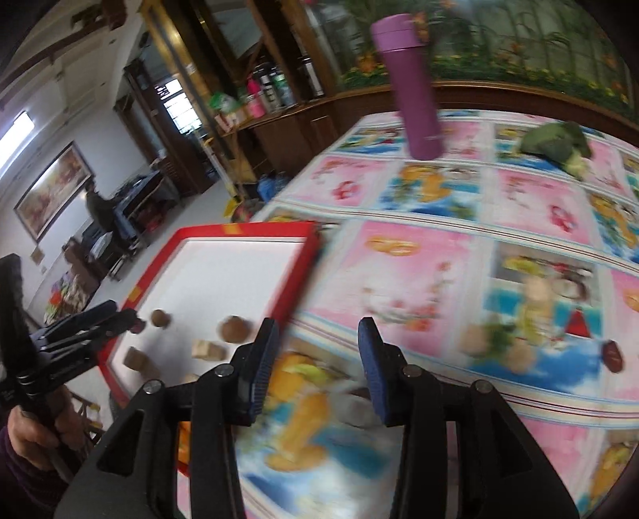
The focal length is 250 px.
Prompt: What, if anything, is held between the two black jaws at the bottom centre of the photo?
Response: Nothing

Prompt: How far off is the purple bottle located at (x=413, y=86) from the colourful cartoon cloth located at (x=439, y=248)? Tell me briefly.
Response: Roughly 0.227 m.

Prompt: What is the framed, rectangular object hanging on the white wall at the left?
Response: A painting or picture

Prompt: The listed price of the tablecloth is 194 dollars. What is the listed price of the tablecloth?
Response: 194 dollars

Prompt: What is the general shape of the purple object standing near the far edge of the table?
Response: Cylindrical

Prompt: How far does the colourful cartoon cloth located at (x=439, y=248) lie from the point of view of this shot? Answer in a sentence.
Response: Its depth is about 0.211 m.

